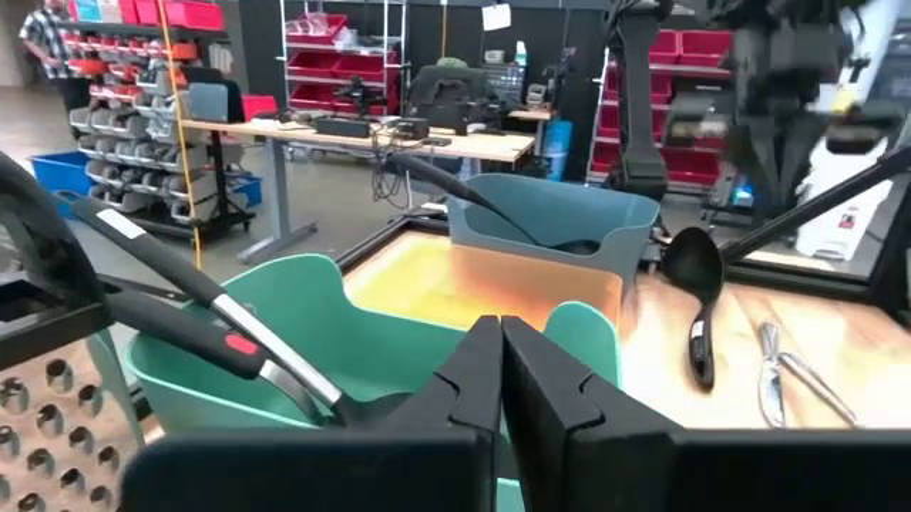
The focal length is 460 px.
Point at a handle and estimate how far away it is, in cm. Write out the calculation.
Position in the image: (140, 312)
Edge pixels: (178, 347), (192, 316)
Span in the image = sqrt((192 - 178)^2 + (347 - 316)^2) = 34 px
Actual span ≈ 2.0 cm
Depth = focal length * actual span / span in the image = 460 * 2.0 / 34 = 27.1 cm
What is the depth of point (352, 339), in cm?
41.3
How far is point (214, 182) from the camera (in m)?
2.86
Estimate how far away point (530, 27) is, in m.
3.45
